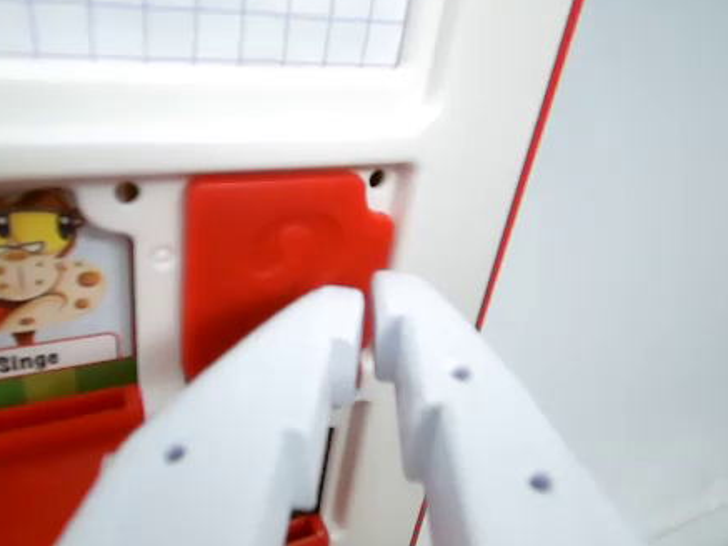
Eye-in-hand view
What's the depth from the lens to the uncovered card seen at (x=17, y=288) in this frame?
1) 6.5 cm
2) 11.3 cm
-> 1) 6.5 cm
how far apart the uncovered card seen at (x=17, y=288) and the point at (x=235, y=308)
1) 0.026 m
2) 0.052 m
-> 1) 0.026 m
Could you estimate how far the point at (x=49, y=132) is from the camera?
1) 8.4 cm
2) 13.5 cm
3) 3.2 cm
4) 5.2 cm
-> 4) 5.2 cm
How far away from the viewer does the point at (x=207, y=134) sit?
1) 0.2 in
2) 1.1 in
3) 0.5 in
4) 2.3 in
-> 4) 2.3 in
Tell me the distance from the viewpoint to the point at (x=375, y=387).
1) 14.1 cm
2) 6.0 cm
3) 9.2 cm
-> 3) 9.2 cm
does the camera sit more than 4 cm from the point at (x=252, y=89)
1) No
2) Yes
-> 2) Yes
